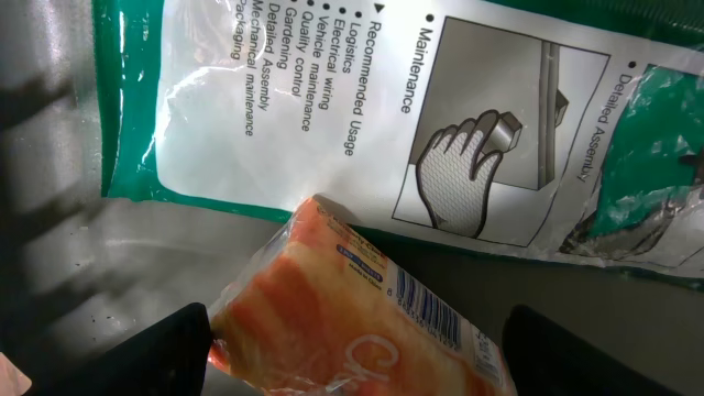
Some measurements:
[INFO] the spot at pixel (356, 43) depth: 79 mm
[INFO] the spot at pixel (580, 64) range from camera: 80 mm
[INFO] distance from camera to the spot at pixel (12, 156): 98 mm
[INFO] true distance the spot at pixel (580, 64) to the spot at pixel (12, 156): 148 mm
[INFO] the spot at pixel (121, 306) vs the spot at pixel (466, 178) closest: The spot at pixel (466, 178)
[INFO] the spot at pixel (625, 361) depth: 125 mm
